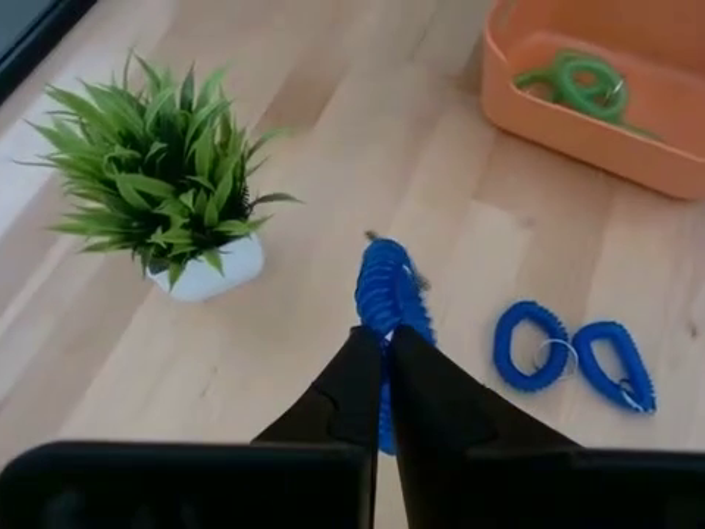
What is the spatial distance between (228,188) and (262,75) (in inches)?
9.10

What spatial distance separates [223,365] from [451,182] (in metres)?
0.214

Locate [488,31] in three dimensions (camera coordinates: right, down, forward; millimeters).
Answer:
(91, -156, 326)

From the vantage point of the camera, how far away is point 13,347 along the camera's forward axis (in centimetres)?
31.9

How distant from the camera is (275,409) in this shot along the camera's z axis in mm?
297

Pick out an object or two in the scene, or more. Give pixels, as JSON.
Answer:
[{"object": "dark blue spring keychain", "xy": [385, 285]}]

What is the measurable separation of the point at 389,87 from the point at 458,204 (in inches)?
5.17

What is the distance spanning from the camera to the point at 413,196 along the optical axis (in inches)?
14.37

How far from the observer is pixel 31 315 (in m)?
0.330

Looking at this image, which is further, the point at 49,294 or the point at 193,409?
the point at 49,294

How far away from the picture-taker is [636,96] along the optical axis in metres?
0.398

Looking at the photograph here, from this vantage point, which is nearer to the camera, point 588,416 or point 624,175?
point 588,416

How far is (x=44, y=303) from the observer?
33.4 centimetres

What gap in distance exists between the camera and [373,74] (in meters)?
0.424

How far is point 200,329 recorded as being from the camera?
321 mm

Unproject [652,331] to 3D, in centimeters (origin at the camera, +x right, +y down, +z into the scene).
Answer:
(19.1, 4.3, 31.3)

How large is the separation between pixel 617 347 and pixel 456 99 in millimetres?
231

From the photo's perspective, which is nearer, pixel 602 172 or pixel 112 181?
pixel 112 181
